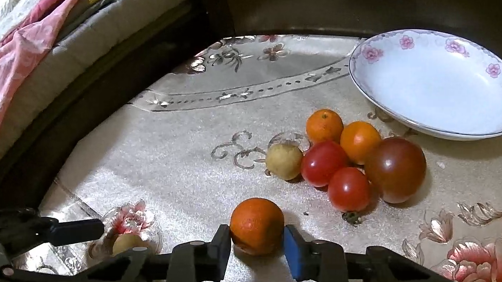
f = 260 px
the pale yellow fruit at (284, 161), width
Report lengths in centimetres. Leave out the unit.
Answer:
2.7
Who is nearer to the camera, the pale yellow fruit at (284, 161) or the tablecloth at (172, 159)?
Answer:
pale yellow fruit
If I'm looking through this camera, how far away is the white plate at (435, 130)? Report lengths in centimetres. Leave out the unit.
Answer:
14.9
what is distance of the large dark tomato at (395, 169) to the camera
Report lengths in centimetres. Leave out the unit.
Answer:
14.2
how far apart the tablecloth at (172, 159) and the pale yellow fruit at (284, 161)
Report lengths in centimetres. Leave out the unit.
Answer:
11.8
